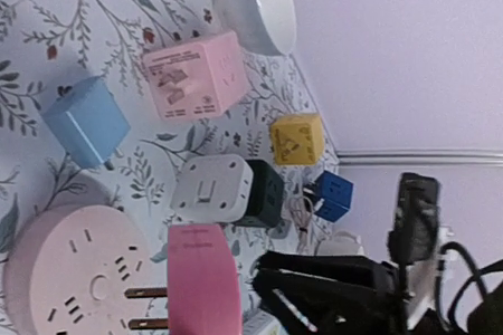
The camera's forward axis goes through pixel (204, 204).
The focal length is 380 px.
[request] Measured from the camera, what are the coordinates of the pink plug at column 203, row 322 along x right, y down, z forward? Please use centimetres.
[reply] (0.0, 2.6, 8.2)
